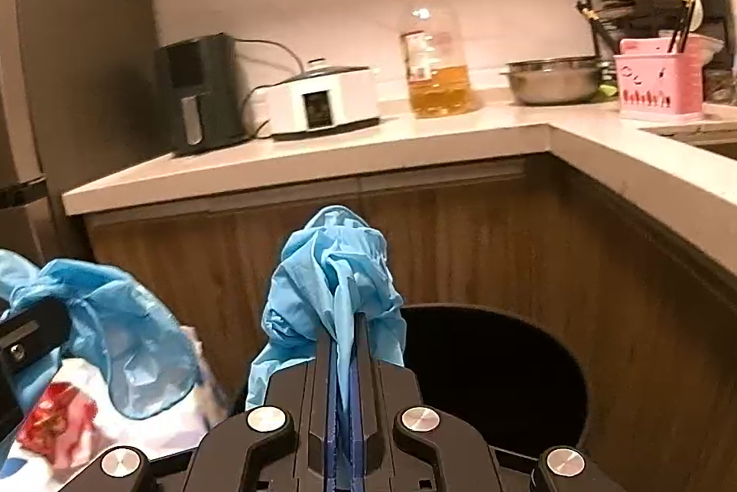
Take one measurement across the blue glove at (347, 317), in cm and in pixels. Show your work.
Real span ~ 4.2 cm
Endpoints: (267, 301), (405, 330)
Span in pixels = sqrt((405 - 267)**2 + (330 - 301)**2) = 141 px
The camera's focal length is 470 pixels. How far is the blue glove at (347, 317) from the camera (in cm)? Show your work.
Depth = focal length * real span / span in pixels = 470 * 4.2 / 141 = 14.0 cm
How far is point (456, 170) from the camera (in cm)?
78.0
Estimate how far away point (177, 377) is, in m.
0.163
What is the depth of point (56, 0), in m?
0.864
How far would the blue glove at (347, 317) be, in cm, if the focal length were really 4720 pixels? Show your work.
Depth = focal length * real span / span in pixels = 4720 * 4.2 / 141 = 140.6 cm
